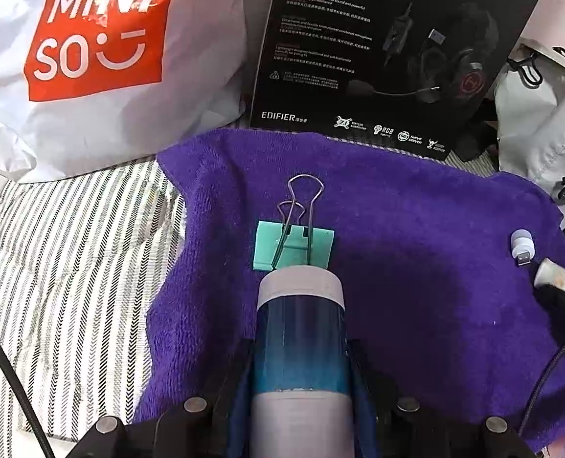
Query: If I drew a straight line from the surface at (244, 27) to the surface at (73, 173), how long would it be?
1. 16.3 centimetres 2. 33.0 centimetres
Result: 1
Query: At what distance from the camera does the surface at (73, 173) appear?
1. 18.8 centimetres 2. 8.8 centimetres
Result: 1
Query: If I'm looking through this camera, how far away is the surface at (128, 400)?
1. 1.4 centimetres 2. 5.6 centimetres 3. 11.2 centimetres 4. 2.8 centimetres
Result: 3
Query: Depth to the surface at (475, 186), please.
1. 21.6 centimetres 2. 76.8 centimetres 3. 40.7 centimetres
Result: 1
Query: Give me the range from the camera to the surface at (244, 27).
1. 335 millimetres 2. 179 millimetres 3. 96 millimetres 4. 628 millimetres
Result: 2
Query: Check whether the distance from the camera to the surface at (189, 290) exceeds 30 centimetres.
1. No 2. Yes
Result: 1
